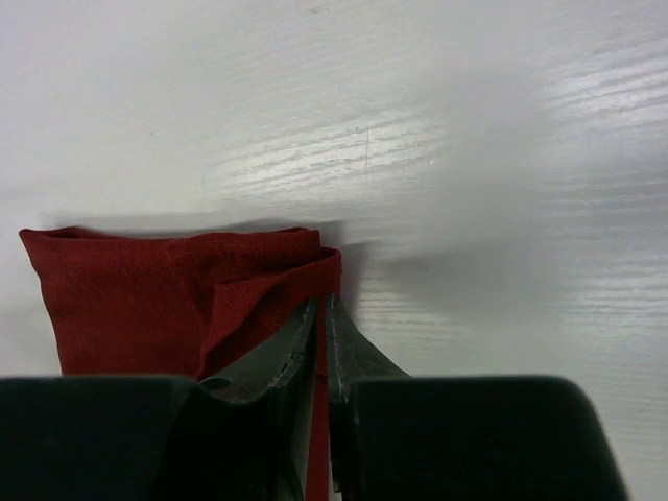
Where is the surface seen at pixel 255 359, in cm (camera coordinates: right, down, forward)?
(-1.7, 2.3, 8.9)

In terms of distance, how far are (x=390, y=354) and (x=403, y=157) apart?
0.09 meters

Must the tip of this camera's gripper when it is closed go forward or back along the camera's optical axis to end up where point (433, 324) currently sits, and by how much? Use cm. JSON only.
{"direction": "forward", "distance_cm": 2.2}

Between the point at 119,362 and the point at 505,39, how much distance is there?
24.7cm

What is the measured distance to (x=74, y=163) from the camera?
0.22 m

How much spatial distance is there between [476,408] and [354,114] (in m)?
0.14

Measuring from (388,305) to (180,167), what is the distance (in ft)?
0.38

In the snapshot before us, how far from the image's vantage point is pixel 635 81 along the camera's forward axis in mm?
127

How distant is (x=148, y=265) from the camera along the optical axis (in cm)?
20.0

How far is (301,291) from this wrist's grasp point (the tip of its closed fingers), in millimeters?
21

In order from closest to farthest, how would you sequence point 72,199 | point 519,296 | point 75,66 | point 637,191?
point 637,191
point 519,296
point 75,66
point 72,199

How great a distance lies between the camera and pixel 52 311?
9.48 inches

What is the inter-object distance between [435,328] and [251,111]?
0.12 meters

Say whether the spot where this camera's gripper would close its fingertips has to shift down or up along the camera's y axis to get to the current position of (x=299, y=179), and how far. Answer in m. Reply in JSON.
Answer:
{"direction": "up", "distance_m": 0.051}

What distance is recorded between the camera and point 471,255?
0.16 metres

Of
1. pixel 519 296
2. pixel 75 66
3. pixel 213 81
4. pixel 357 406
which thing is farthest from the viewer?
pixel 75 66

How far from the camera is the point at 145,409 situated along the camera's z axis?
33 millimetres

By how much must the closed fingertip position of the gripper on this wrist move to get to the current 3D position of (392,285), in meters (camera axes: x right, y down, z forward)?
(0.029, -0.006, 0.024)

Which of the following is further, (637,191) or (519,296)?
(519,296)

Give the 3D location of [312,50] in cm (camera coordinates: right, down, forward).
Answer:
(-0.9, -7.9, 15.9)

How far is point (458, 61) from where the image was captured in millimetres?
143

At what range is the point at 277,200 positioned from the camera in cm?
18.1

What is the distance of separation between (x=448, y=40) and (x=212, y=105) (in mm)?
101

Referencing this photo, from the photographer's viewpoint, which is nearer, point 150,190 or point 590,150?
point 590,150

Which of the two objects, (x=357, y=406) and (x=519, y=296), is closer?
(x=357, y=406)

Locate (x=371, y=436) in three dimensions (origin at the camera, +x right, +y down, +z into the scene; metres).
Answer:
(0.003, 0.014, 0.031)

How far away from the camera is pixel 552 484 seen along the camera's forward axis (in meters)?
0.03
